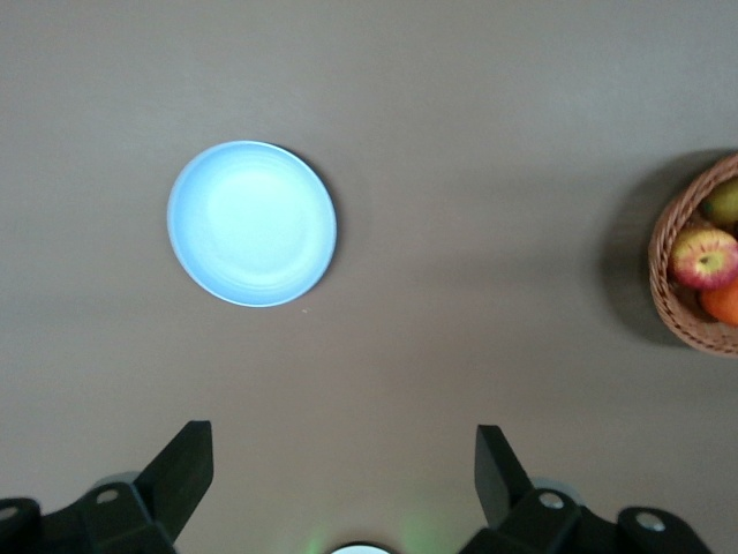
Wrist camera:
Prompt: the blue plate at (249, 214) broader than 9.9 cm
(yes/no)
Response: yes

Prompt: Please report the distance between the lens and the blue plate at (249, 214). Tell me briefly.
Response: 54.6 cm or so.

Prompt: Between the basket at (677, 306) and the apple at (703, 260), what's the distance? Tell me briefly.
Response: Straight line: 7.1 cm.

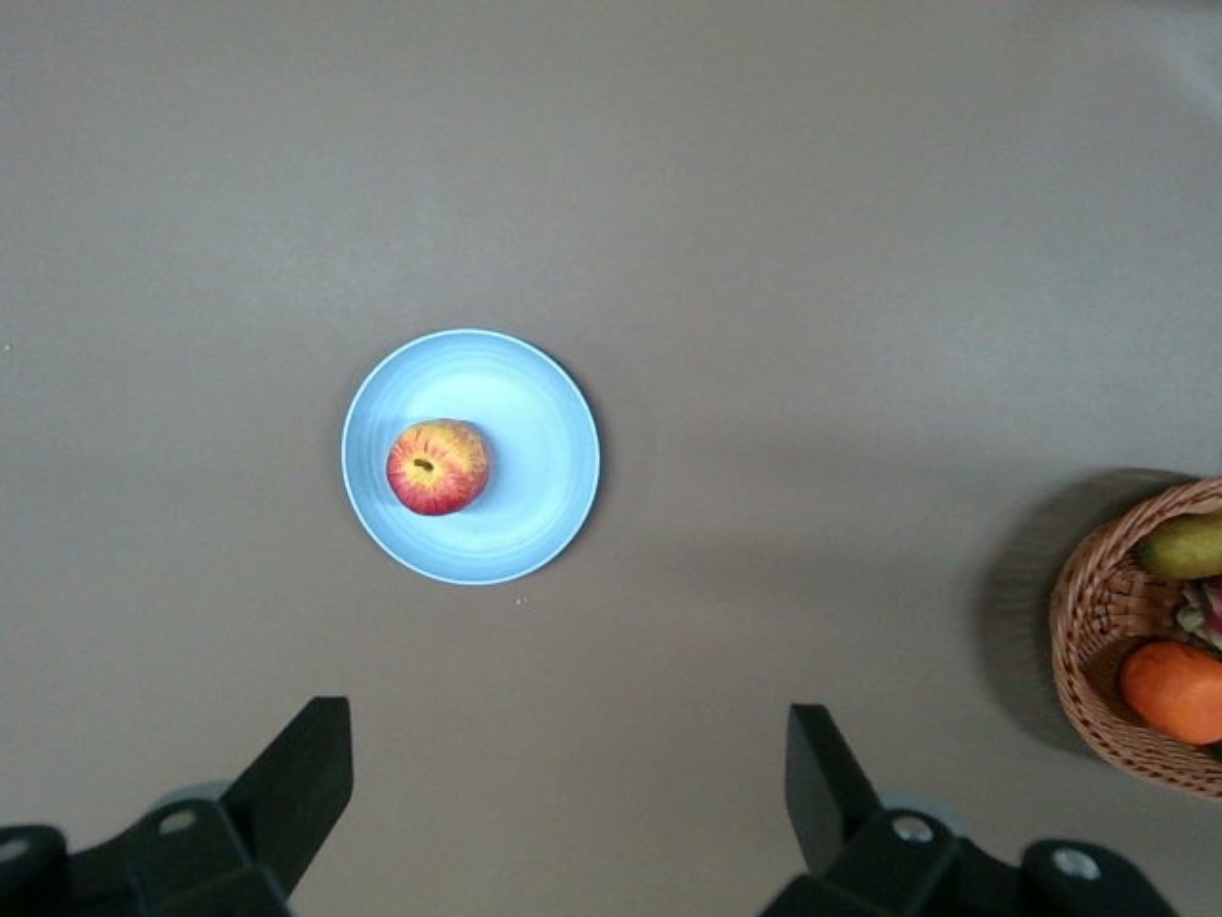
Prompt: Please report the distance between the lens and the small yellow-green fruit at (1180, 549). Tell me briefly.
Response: 53.6 cm or so.

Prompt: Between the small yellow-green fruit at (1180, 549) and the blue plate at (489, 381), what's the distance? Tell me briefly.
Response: Straight line: 52.8 cm.

